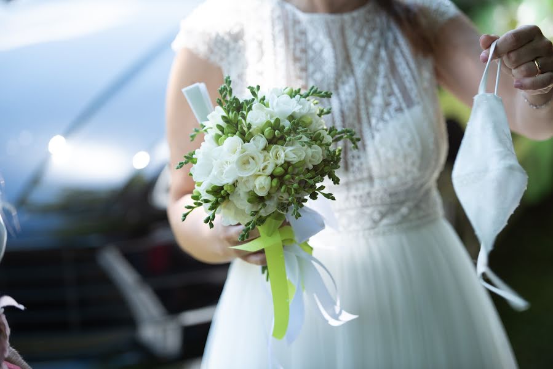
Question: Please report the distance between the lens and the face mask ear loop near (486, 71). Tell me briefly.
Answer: Maybe 129 centimeters.

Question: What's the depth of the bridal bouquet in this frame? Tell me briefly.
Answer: 124 centimeters, roughly.

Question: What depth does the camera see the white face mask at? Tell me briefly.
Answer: Estimated at 127 centimeters.

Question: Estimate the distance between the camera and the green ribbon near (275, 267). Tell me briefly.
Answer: Maybe 135 centimeters.

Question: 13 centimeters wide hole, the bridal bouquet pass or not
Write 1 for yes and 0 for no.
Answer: 0

